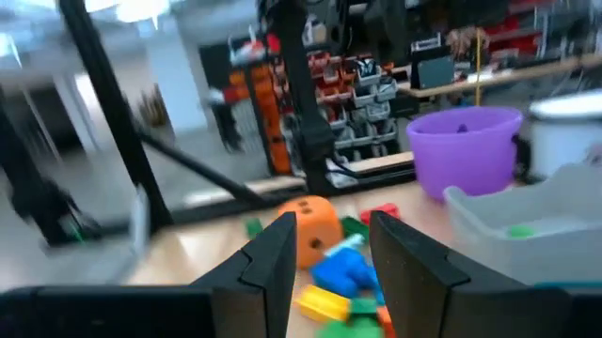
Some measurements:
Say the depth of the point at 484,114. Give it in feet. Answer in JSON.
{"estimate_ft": 1.8}
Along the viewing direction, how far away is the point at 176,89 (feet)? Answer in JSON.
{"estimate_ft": 15.8}
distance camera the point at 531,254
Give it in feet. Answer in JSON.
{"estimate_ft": 1.0}
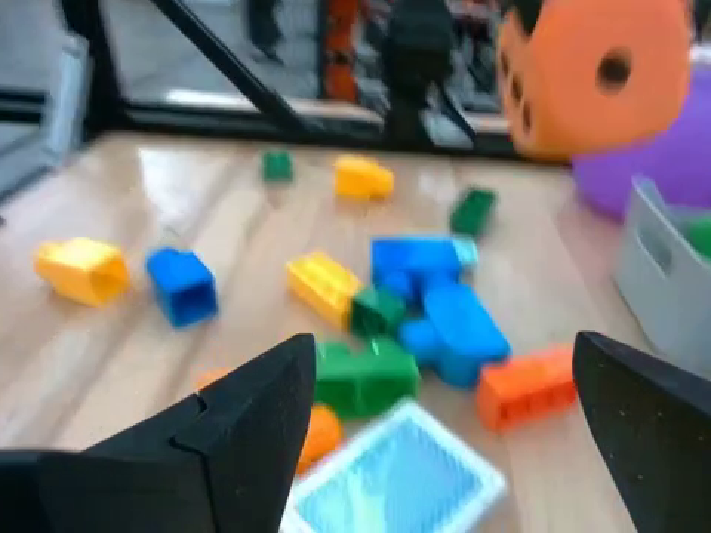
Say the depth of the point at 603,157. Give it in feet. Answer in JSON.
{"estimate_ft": 1.5}
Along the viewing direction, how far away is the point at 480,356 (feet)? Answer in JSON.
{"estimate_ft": 0.9}
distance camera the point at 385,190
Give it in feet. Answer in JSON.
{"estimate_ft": 1.6}
